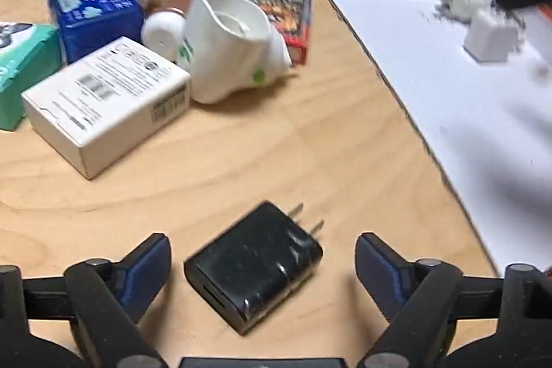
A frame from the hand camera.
Cutting the photo along a vertical line between the small white charger at [492, 35] and the black plug charger at [254, 266], which half, right or left, would the small white charger at [492, 35] end up in?
Answer: right
If this photo were mirrored left to right, would the small white charger at [492, 35] end up on the right half?
Answer: no
For the black plug charger at [254, 266] and the small white charger at [492, 35] to be equally far from the camera by moving only the black plug charger at [254, 266], should the black plug charger at [254, 266] go away from the camera or toward the camera?
Answer: away from the camera
